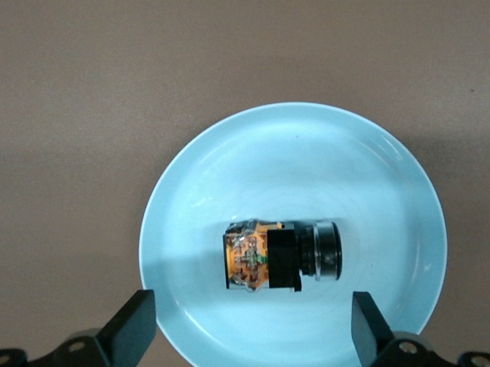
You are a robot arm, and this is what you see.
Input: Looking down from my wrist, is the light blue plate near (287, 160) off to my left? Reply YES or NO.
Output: NO
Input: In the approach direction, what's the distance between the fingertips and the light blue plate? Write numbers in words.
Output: forty-nine millimetres
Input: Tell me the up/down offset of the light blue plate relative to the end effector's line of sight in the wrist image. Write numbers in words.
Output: seventy-three millimetres up
